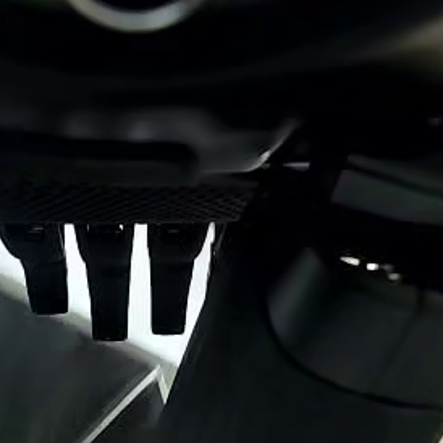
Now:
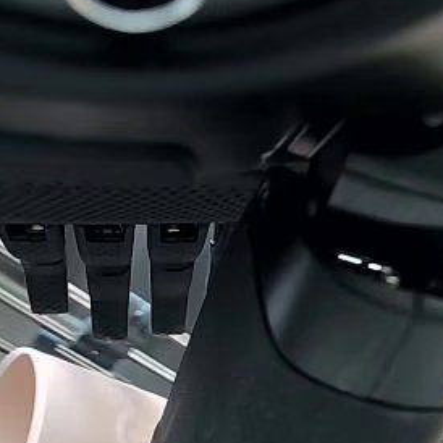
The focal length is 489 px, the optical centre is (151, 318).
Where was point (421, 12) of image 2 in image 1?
on the gripper
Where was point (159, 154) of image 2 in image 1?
on the gripper
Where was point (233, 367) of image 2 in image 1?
on the gripper
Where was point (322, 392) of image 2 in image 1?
on the gripper
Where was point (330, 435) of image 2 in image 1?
on the gripper
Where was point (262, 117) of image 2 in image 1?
on the gripper
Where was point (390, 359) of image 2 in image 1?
on the gripper
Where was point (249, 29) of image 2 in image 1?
on the gripper
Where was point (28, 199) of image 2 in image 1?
on the gripper
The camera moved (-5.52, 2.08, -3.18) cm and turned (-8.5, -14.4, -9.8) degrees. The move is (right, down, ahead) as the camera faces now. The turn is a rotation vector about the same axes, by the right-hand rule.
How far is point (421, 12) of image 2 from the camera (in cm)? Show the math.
Same point in image 1: it moves with the camera, so can't triangulate
Depth: about 4.9 cm
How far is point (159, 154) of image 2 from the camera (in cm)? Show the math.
Same point in image 1: it moves with the camera, so can't triangulate
Depth: about 6.5 cm
